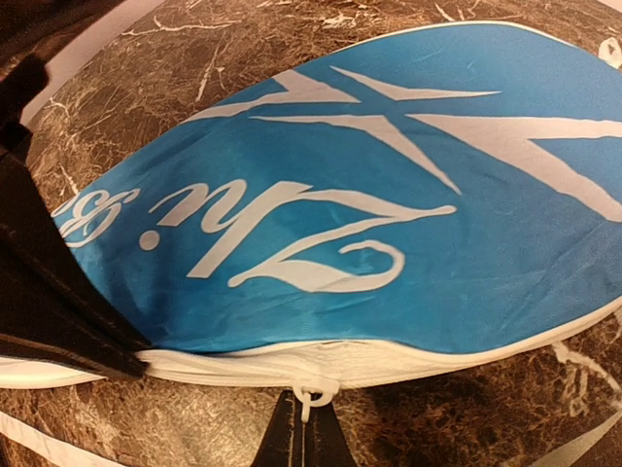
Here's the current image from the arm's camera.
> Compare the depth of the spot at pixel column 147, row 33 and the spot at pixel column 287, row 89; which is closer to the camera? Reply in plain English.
The spot at pixel column 287, row 89, I think.
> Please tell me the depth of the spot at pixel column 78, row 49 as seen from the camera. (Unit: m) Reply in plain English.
Roughly 0.414 metres from the viewpoint.
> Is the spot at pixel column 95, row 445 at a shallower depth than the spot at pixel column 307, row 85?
Yes.
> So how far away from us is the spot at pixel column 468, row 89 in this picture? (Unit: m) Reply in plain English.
Somewhere near 0.176 metres.
